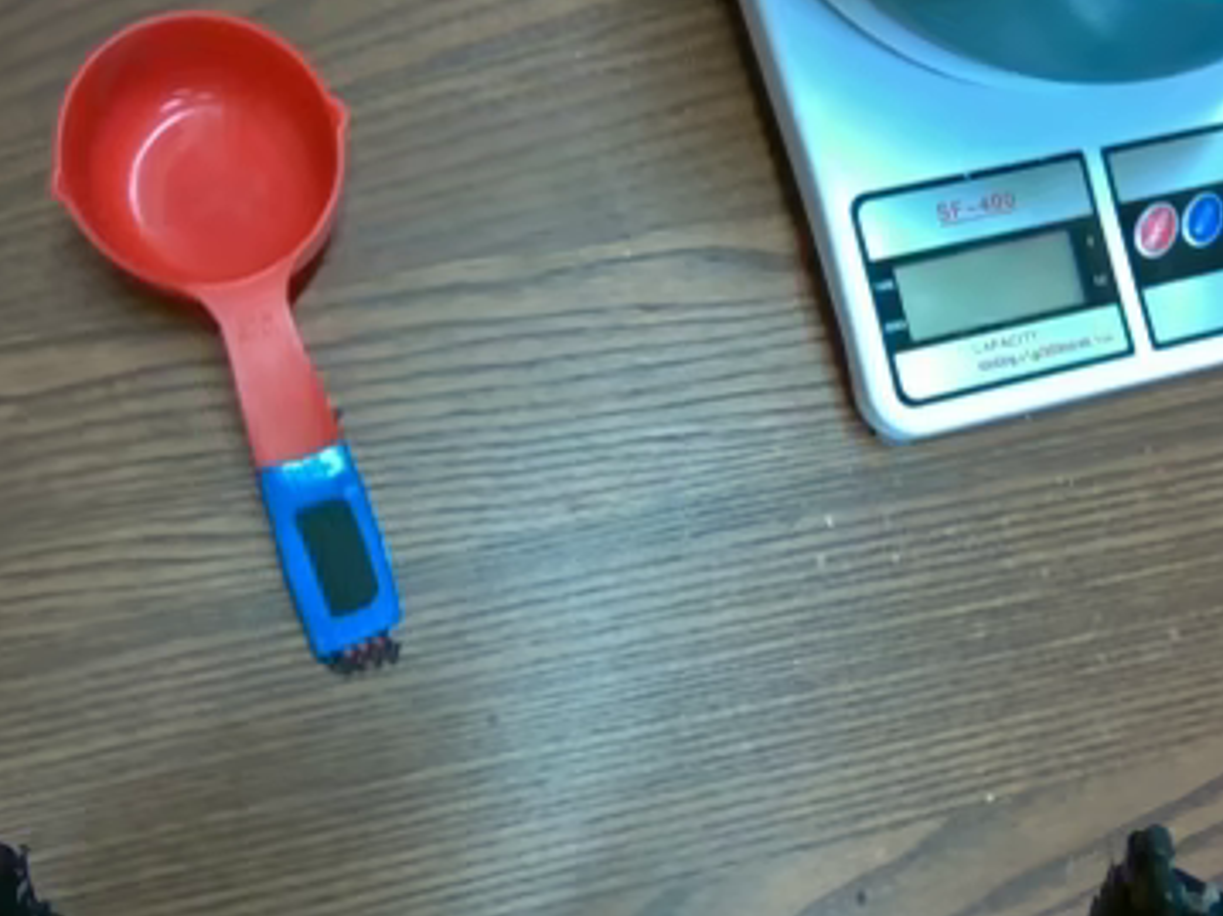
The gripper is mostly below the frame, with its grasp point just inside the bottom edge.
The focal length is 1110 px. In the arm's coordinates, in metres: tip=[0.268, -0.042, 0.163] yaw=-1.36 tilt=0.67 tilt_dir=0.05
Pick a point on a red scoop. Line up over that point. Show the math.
Red scoop: at (202, 110)
Where the gripper would land: (482, 805)
Offset right in the image ≈ -0.074 m
Offset up in the image ≈ 0.166 m
Image right, in the arm's axes = (cos(yaw), sin(yaw)) = (cos(-1.36), sin(-1.36)) = (0.209, -0.978)
Image up, in the arm's axes = (-sin(yaw), cos(yaw)) = (0.978, 0.209)
Move = offset right * image right + offset up * image up = -0.074 * (0.209, -0.978) + 0.166 * (0.978, 0.209) = (0.147, 0.107) m
Target = tip + move = (0.268, -0.042) + (0.147, 0.107) = (0.415, 0.065) m
Distance to move = sqrt(0.147^2 + 0.107^2) = 0.182 m
Already lined up (within 0.02 m)? 0.182 >= 0.02, so no
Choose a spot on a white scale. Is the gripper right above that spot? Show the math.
White scale: at (1095, 236)
Where the gripper would land: (482, 805)
Offset right in the image ≈ 0.156 m
Offset up in the image ≈ 0.146 m
Image right, in the arm's axes = (cos(yaw), sin(yaw)) = (cos(-1.36), sin(-1.36)) = (0.209, -0.978)
Image up, in the arm's axes = (-sin(yaw), cos(yaw)) = (0.978, 0.209)
Move = offset right * image right + offset up * image up = 0.156 * (0.209, -0.978) + 0.146 * (0.978, 0.209) = (0.175, -0.122) m
Target = tip + move = (0.268, -0.042) + (0.175, -0.122) = (0.443, -0.164) m
Distance to move = sqrt(0.175^2 + (-0.122)^2) = 0.213 m
Lined up (within 0.02 m)? 0.213 >= 0.02, so no
